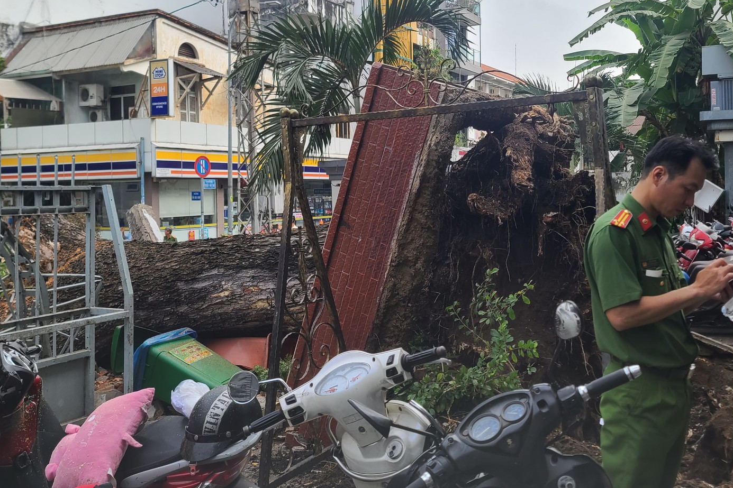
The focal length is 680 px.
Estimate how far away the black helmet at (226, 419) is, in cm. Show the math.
Opposite edges: (180, 450), (259, 402)
Actual span ≈ 36.0 cm
Span in the image = sqrt((259 - 180)^2 + (450 - 402)^2) = 92 px
Depth = focal length * actual span / span in the image = 680 * 36.0 / 92 = 266.1 cm
